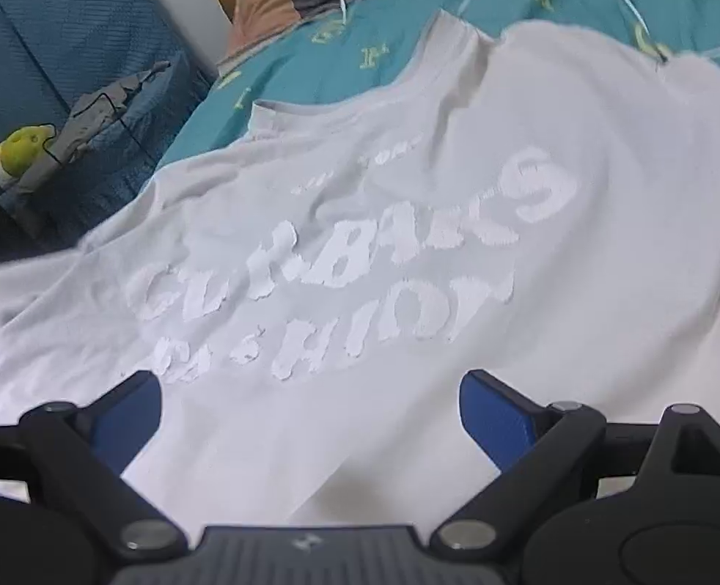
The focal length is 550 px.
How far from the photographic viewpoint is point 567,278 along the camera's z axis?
0.231m

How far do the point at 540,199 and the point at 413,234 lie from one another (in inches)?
2.83

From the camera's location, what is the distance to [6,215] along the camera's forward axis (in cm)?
74.8

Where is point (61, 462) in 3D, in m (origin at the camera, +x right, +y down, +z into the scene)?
(-0.041, 0.025, 0.066)

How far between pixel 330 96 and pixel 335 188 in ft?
0.709

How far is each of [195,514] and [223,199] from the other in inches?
11.28

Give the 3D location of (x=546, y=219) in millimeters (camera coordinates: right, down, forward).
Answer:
(95, -36, 264)

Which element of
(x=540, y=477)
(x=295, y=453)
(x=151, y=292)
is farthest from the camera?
(x=151, y=292)

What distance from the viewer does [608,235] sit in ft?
0.779

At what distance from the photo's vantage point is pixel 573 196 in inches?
10.60

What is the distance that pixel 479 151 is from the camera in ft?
1.090

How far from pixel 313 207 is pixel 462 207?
116 millimetres

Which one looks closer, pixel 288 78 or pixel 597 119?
pixel 597 119

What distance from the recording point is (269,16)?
833 mm

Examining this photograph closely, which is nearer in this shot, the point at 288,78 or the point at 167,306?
the point at 167,306

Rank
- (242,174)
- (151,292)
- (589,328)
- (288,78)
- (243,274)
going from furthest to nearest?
(288,78) > (242,174) > (151,292) > (243,274) > (589,328)

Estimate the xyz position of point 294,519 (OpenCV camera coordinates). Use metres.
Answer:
(-0.025, 0.093, 0.208)

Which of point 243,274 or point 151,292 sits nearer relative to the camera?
point 243,274

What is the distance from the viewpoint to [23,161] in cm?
102.4

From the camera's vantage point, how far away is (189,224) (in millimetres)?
452

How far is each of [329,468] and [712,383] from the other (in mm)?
158

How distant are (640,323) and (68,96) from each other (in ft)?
4.654

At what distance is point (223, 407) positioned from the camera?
0.971 ft
